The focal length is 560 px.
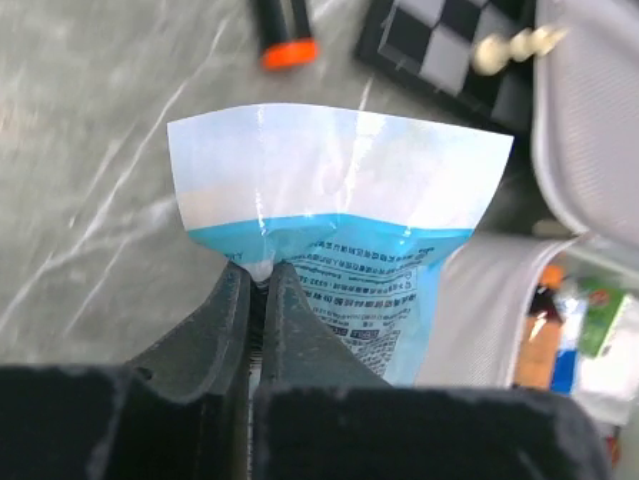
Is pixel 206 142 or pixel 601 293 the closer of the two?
pixel 206 142

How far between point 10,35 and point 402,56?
0.771 feet

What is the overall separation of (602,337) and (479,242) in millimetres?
138

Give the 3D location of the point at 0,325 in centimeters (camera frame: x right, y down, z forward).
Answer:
(-16.3, 4.3, 27.8)

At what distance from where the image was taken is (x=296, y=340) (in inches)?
3.62

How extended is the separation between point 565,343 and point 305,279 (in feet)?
1.15

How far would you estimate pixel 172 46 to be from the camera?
0.31m

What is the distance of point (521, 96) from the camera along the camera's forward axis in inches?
16.77

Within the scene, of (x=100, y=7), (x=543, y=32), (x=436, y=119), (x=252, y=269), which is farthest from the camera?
(x=436, y=119)

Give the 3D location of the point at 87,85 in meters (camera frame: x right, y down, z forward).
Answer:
(-0.125, -0.084, 0.290)

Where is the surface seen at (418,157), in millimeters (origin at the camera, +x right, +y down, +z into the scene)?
(26, -22, 148)

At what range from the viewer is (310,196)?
0.475ft

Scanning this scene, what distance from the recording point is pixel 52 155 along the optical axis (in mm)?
284

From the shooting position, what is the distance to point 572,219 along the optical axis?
1.158ft

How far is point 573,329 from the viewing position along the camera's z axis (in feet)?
1.45

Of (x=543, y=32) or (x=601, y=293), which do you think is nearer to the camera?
(x=543, y=32)

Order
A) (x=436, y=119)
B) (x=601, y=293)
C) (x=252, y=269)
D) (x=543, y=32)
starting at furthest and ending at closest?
(x=601, y=293) → (x=436, y=119) → (x=543, y=32) → (x=252, y=269)

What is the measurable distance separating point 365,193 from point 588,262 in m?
0.30

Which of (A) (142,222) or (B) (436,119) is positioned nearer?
(A) (142,222)

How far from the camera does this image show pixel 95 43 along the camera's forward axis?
0.29 m

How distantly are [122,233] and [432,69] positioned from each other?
0.761 ft

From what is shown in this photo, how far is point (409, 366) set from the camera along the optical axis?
0.18 meters

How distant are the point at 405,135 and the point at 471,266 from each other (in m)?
0.26
